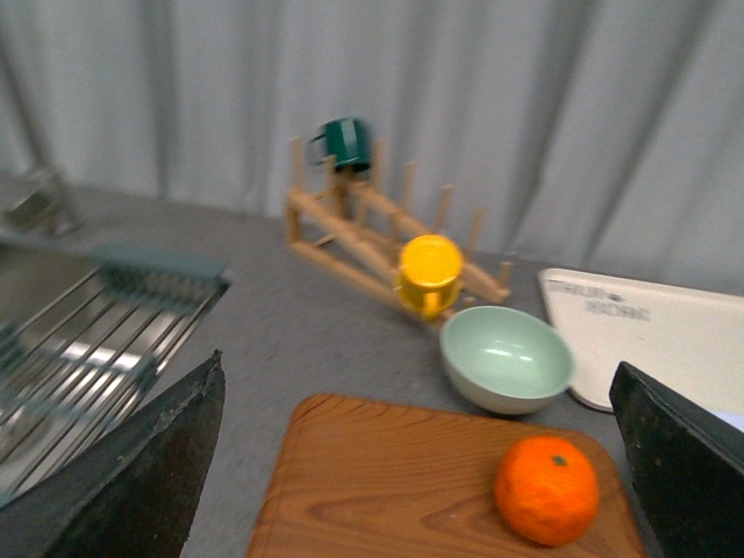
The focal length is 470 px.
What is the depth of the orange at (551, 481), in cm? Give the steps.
True size ≈ 8.2 cm
Edges: (517, 534), (576, 446)
Size in the image = √((576 - 517)² + (534 - 446)²) = 106 px
Distance = focal length × true size / size in the image = 470 × 8.2 / 106 = 36.4 cm
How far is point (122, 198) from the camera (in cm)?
82.1
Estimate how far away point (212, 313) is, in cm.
58.5
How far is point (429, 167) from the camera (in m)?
0.71
